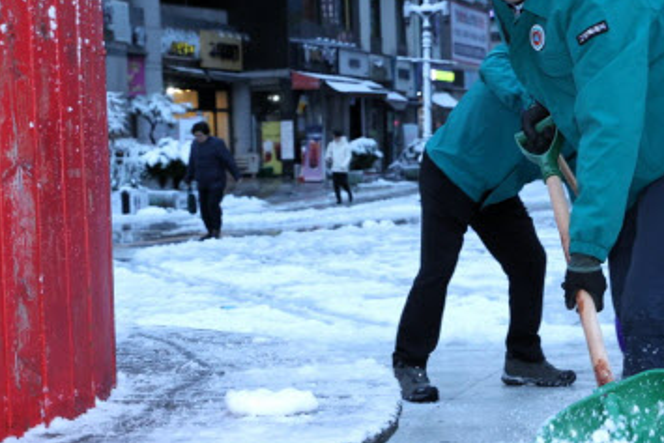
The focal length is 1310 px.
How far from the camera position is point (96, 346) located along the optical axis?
9.23ft

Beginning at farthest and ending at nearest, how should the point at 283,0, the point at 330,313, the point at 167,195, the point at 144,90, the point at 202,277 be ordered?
the point at 283,0, the point at 144,90, the point at 167,195, the point at 202,277, the point at 330,313

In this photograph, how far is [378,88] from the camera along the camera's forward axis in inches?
1767

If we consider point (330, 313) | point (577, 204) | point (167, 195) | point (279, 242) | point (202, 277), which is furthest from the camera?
point (167, 195)

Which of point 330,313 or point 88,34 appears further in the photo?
point 330,313

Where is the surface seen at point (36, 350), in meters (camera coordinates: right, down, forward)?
(-0.56, 0.25, 2.51)

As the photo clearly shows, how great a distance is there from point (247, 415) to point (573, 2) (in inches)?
49.4

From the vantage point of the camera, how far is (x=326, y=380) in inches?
121

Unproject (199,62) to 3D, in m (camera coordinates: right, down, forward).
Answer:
(-3.70, -4.43, 36.75)

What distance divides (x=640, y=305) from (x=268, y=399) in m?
1.03

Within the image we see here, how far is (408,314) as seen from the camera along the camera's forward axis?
4788 millimetres

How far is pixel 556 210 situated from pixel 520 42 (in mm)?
481

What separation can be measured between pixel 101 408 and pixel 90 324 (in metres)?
0.18

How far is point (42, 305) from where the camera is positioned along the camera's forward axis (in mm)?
2514

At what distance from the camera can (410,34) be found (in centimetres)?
4967

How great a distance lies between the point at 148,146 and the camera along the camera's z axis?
2604 centimetres

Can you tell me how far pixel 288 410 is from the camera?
2682 mm

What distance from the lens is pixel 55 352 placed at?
2577 millimetres

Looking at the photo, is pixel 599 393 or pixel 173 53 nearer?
pixel 599 393

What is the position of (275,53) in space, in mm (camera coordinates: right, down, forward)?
(-1666, -5013, 39182)

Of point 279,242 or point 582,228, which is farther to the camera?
point 279,242

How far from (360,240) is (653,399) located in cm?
1063

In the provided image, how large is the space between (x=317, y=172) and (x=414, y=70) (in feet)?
43.1
